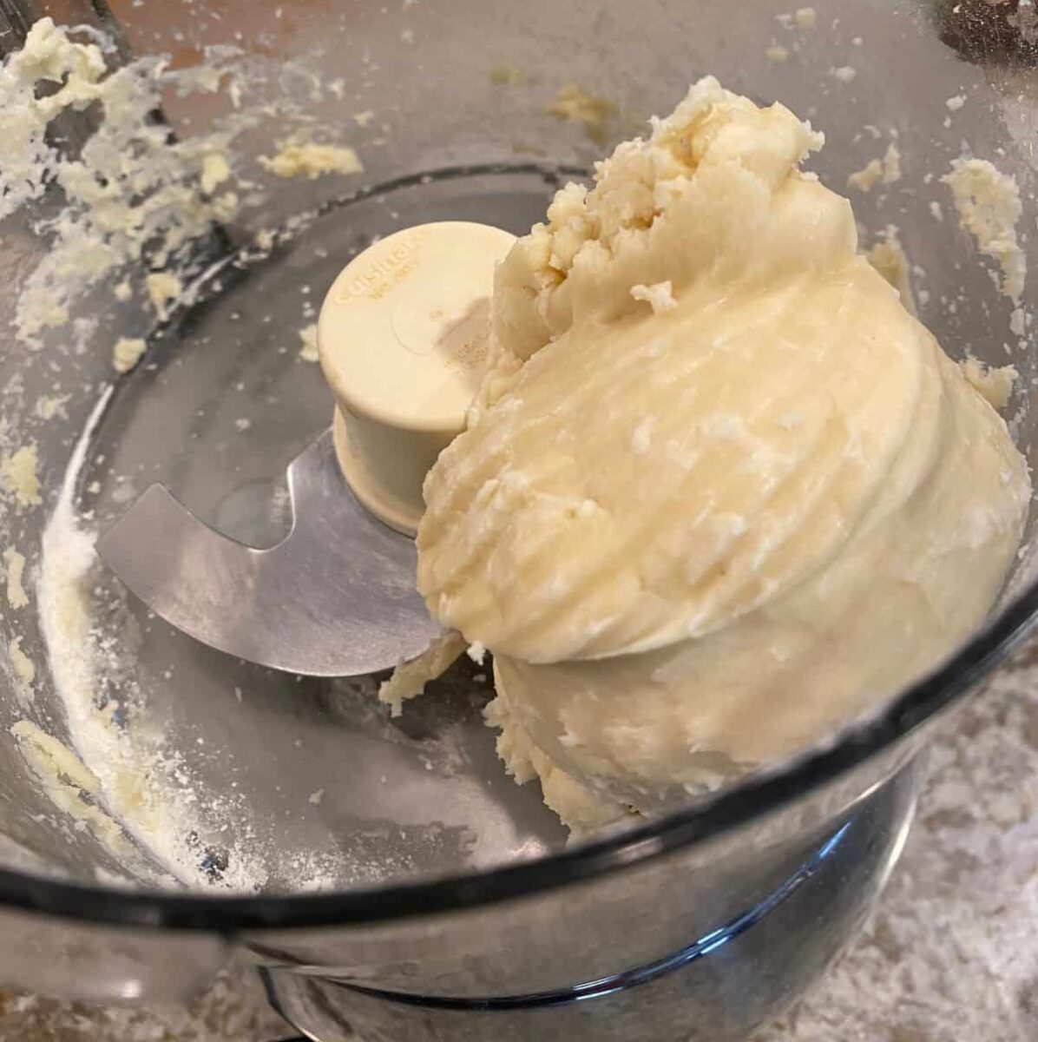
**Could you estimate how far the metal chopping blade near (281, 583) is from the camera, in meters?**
0.381

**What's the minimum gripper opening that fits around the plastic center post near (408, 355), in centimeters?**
3.9

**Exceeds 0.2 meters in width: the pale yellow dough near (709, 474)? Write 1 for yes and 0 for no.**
0

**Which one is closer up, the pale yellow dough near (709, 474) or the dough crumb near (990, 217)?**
pale yellow dough

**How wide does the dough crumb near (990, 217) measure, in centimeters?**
1.3

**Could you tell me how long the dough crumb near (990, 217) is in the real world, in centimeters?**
3.1

